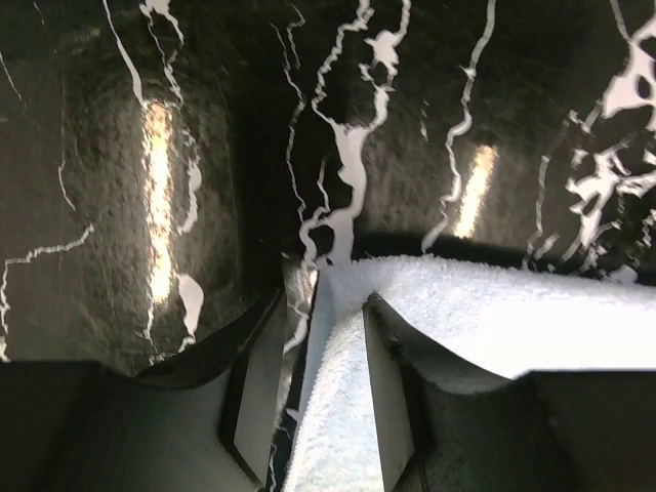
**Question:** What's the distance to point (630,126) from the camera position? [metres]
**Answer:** 0.142

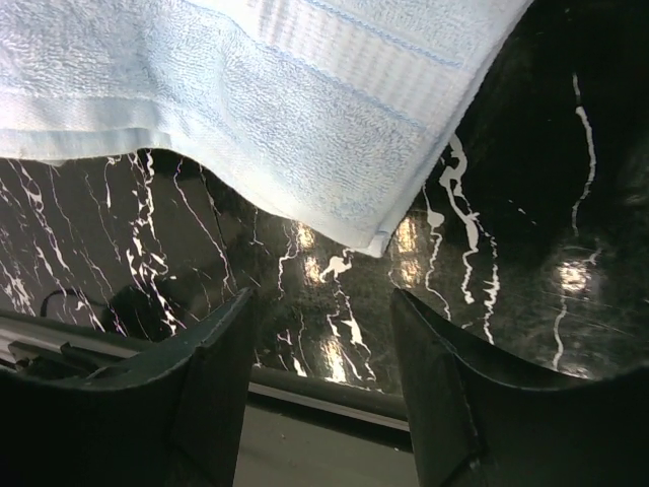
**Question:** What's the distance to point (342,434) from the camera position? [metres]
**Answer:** 0.244

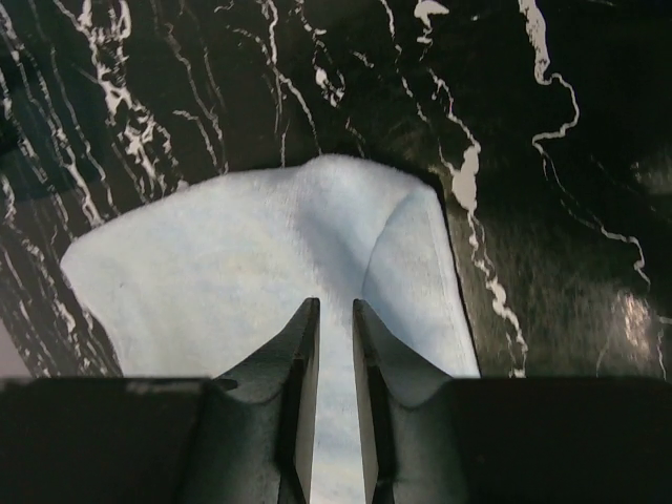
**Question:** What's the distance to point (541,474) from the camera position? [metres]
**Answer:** 0.030

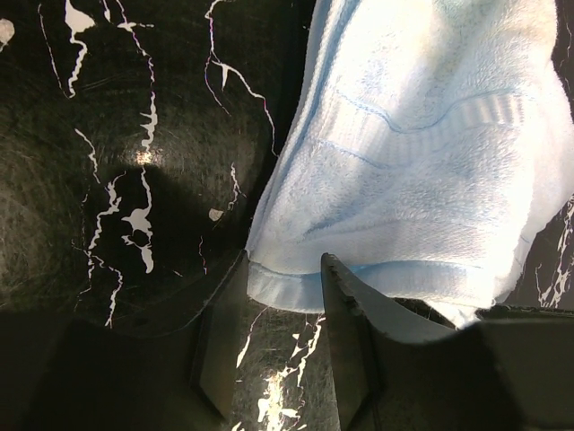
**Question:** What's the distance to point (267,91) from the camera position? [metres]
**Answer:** 0.153

